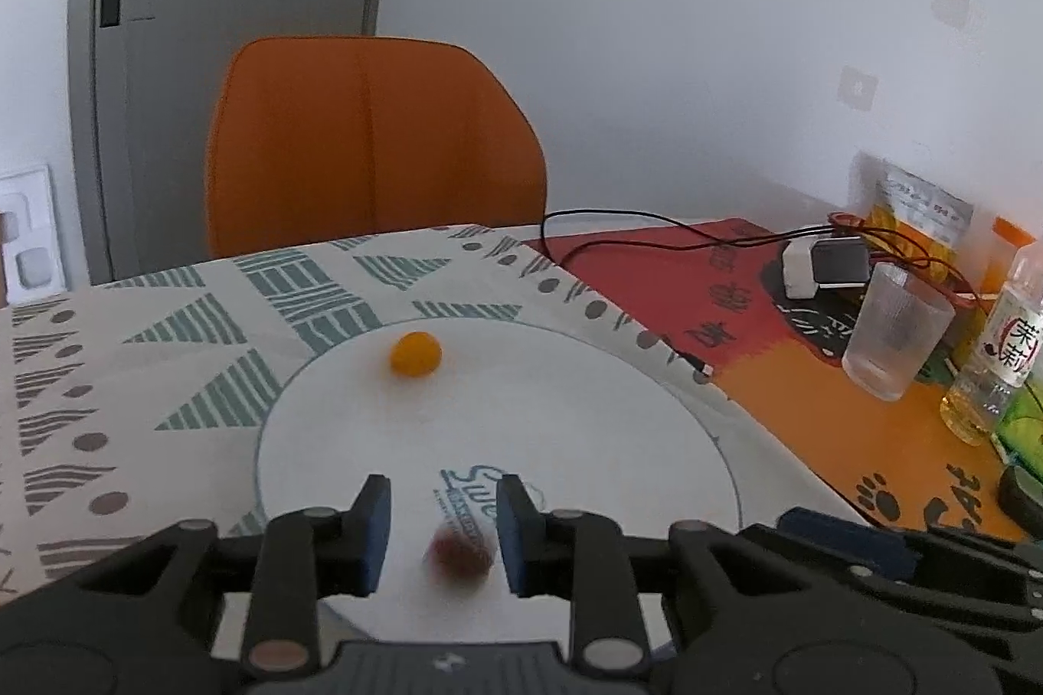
**Looking at the small orange fruit located at 415,354, how wide is it?
(A) 0.054 meters (B) 0.028 meters**
B

**Need the closer of the patterned cloth and the small dark red fruit located at 461,553 to the camera.
(A) the patterned cloth (B) the small dark red fruit**
B

**Depth reading at the white plate?
(A) 0.135 meters (B) 0.287 meters**
B

